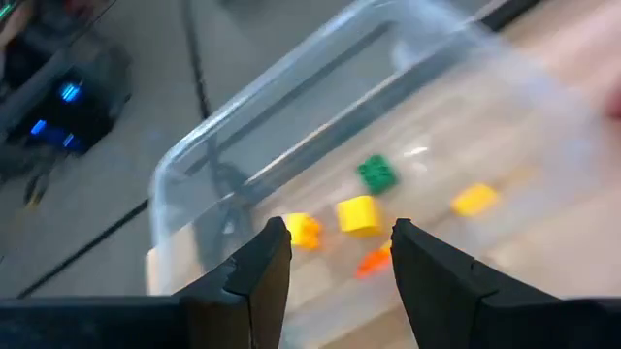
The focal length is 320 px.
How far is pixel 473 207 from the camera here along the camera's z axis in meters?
0.25

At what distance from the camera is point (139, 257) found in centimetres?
188.3

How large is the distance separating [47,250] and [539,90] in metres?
3.31

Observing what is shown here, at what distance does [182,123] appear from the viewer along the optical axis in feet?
7.21

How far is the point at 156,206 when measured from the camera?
0.26 meters

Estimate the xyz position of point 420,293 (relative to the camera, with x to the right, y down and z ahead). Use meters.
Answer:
(0.028, 0.030, 0.081)

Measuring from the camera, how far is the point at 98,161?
266.3 cm

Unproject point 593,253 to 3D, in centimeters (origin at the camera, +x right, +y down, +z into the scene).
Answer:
(20.5, 5.6, 22.8)

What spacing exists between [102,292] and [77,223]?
0.82 metres

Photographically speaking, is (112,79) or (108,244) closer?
(108,244)

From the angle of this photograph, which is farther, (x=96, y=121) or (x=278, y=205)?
(x=96, y=121)

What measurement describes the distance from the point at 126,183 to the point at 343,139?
2.38 meters

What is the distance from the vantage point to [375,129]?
1.180 feet

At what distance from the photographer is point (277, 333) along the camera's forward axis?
83mm

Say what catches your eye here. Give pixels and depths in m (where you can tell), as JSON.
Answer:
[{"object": "green block", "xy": [376, 174], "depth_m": 0.312}, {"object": "clear tub", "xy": [243, 154]}]

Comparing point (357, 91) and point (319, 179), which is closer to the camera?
point (357, 91)

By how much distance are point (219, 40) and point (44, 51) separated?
1.58 m

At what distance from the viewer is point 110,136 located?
2722 mm
